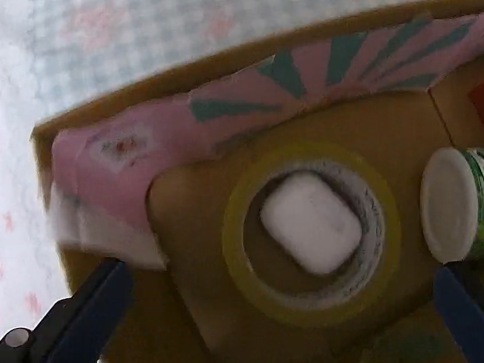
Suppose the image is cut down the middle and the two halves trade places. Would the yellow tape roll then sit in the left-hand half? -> yes
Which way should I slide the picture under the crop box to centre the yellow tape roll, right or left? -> left
